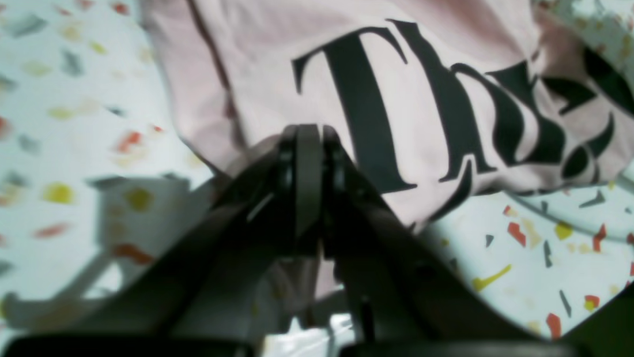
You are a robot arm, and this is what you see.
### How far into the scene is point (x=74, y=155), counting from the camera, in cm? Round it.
15 centimeters

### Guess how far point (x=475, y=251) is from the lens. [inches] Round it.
7 inches

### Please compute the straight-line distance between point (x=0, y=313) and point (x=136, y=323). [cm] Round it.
13 centimeters

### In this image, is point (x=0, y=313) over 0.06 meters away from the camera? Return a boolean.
true

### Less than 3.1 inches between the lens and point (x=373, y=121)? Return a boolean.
false

